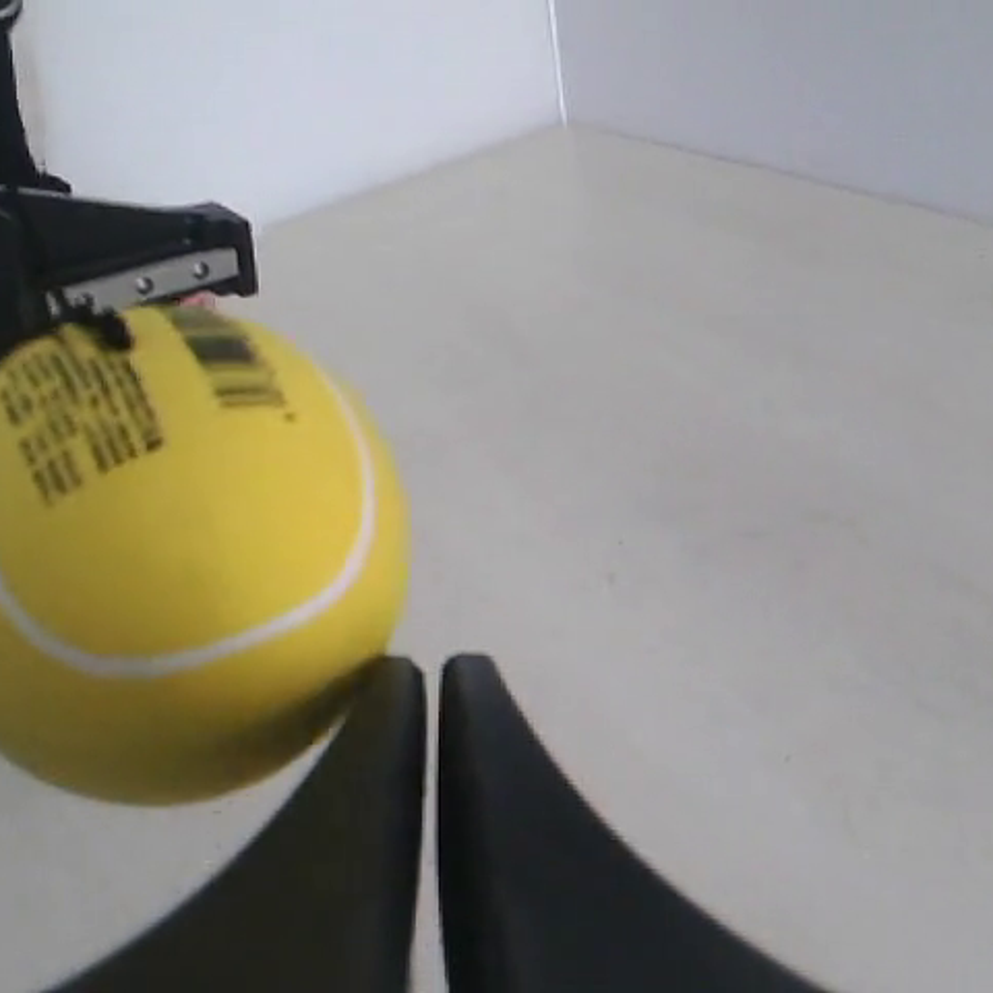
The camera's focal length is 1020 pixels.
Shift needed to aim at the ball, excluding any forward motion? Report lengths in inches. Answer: 0.9 inches to the left / 0.6 inches up
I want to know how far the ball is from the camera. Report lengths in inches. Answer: 4.1 inches
